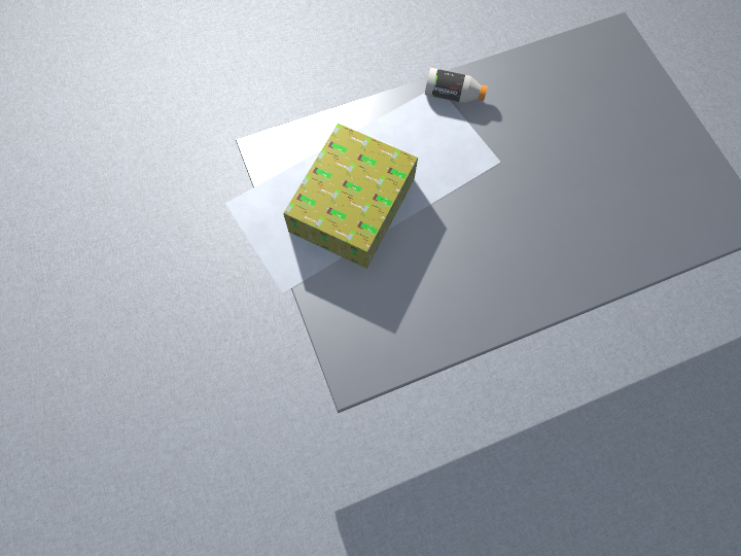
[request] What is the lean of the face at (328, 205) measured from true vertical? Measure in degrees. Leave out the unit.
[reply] 90
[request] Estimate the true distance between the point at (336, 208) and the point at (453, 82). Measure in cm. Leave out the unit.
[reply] 38.1
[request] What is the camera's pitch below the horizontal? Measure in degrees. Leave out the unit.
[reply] 70
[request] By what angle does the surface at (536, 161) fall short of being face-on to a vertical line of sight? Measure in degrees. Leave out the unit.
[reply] 0
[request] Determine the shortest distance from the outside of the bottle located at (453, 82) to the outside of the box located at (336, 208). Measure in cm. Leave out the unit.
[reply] 18.1
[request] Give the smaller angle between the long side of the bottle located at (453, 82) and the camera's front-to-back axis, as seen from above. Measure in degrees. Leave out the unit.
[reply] 78
